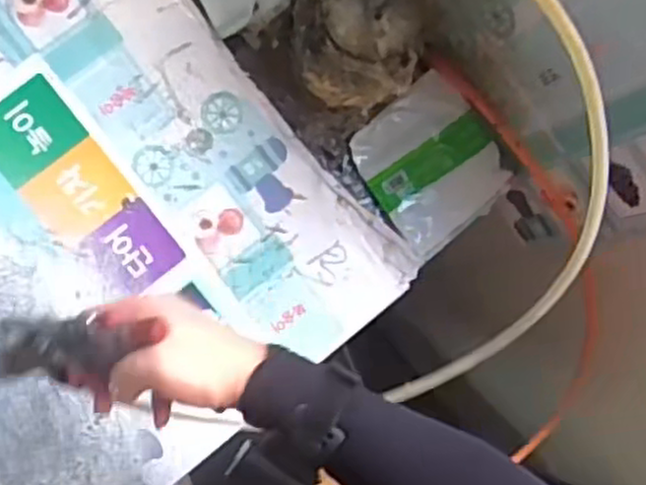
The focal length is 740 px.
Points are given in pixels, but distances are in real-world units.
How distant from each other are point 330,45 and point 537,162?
0.769ft

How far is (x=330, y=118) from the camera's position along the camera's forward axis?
29.43 inches

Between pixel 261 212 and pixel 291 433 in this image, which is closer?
pixel 291 433

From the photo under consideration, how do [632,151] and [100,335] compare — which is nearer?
[100,335]

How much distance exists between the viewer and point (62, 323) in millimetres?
451

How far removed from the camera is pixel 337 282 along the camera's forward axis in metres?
0.730

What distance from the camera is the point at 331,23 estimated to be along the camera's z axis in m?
0.643

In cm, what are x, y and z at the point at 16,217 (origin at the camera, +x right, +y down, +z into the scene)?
(-28.3, -2.2, 66.1)

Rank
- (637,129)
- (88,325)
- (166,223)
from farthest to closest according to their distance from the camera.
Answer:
(166,223)
(637,129)
(88,325)

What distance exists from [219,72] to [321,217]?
6.71 inches

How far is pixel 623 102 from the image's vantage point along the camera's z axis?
62.8 cm

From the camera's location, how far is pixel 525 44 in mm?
684

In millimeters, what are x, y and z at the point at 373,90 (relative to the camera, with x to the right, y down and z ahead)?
(40, -129, 678)

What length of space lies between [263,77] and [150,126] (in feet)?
0.397

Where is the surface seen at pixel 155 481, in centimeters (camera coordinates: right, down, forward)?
(-15.8, 22.4, 65.9)

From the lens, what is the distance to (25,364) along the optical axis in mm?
488

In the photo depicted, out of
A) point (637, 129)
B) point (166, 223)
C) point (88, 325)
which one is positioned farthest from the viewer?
point (166, 223)

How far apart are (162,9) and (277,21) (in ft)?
0.357

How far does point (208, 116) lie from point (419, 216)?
0.748 feet

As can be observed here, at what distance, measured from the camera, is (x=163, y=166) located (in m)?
0.708

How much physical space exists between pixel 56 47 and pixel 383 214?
349 millimetres

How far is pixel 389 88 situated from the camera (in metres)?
0.669

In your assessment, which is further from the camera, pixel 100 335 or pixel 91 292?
pixel 91 292
